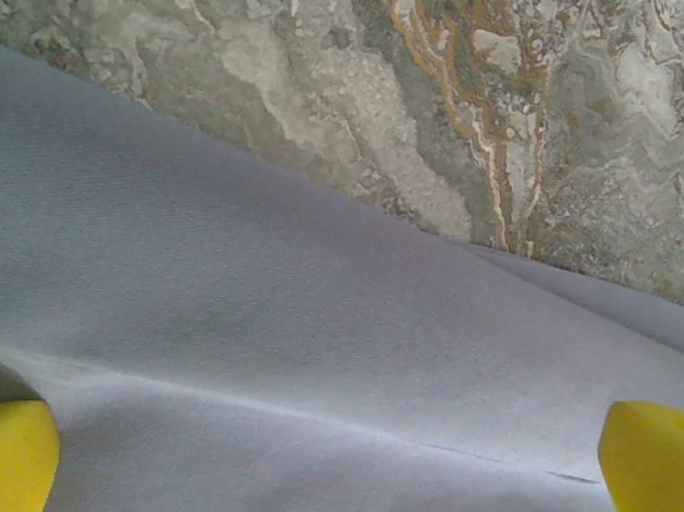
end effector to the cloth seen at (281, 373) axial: 1.3 cm
